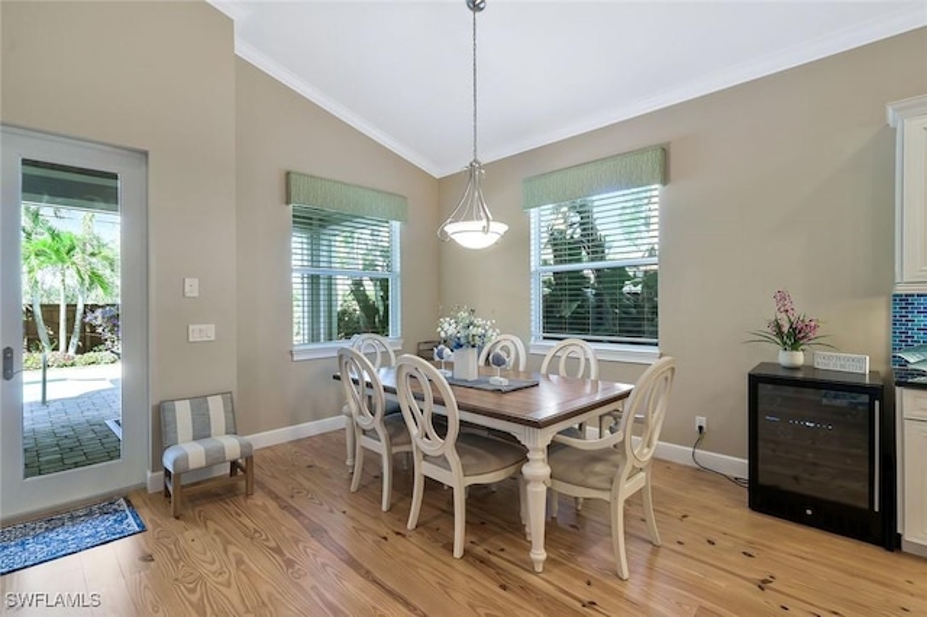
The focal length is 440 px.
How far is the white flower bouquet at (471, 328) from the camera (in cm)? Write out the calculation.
Edges: (437, 330), (498, 330)
Real span ≈ 39.4 cm
Apparent span = 498 - 437 = 61 px
Depth = focal length × real span / apparent span = 440 × 39.4 / 61 = 284.2 cm
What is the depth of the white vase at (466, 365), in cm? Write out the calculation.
Edges: (465, 346), (465, 380)
Real span ≈ 22.3 cm
Apparent span = 380 - 346 = 34 px
Depth = focal length × real span / apparent span = 440 × 22.3 / 34 = 288.6 cm
